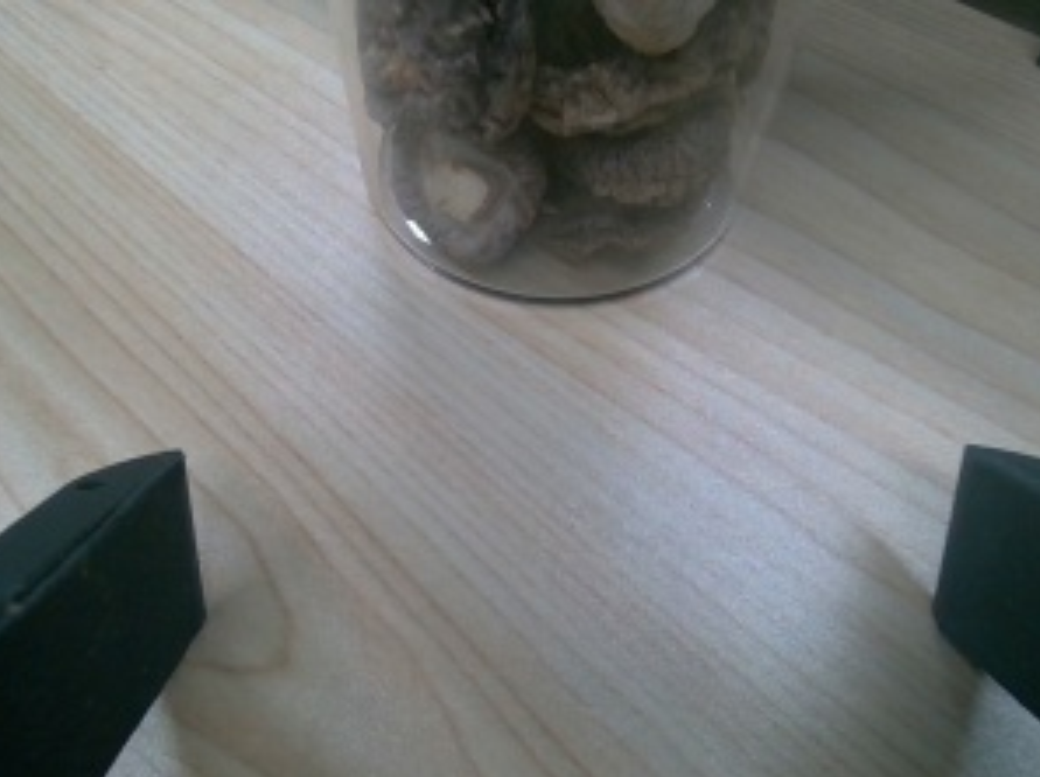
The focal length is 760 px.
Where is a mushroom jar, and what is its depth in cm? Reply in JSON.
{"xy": [562, 113], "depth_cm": 9.2}
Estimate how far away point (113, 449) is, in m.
0.107
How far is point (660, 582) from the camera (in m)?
0.098
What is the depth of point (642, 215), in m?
0.106
